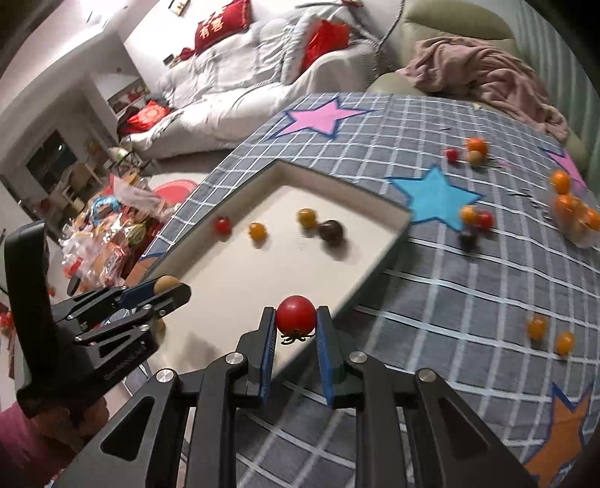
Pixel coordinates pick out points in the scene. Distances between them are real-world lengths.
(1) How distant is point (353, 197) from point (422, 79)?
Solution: 74.5 centimetres.
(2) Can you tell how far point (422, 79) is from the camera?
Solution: 54.3 centimetres.
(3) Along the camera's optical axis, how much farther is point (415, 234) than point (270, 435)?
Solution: 6.7 centimetres.
